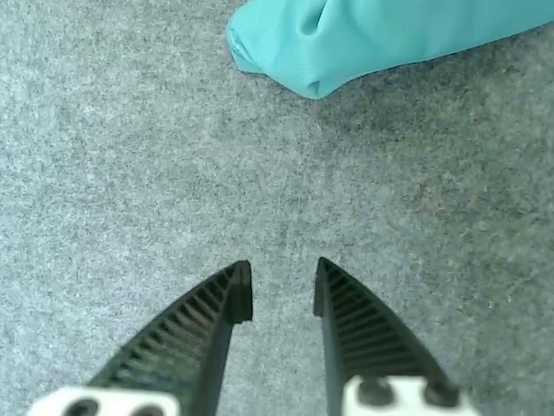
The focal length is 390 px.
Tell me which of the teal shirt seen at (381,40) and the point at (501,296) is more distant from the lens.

point at (501,296)

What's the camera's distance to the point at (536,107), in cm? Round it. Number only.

24

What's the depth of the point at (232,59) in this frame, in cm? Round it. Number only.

25

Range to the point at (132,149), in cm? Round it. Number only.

26

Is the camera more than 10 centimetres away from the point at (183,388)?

no

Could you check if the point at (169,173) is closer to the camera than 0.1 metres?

no

